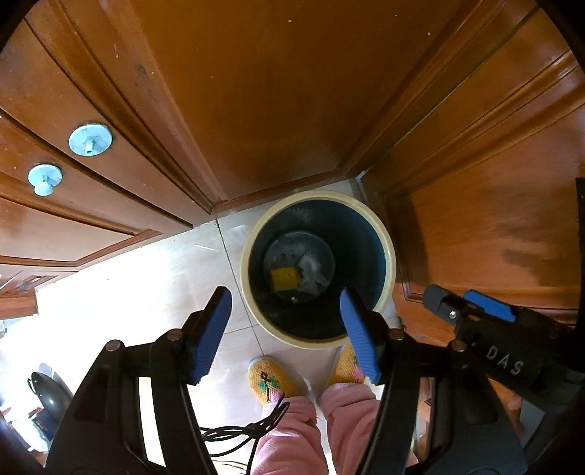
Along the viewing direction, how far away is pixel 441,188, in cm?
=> 27.8 centimeters or so.
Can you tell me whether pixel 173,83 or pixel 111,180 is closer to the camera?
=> Pixel 173,83.
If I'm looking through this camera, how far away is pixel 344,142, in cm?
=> The depth is 30.5 centimeters.
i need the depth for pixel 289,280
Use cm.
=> I'd say 53.6 centimeters.
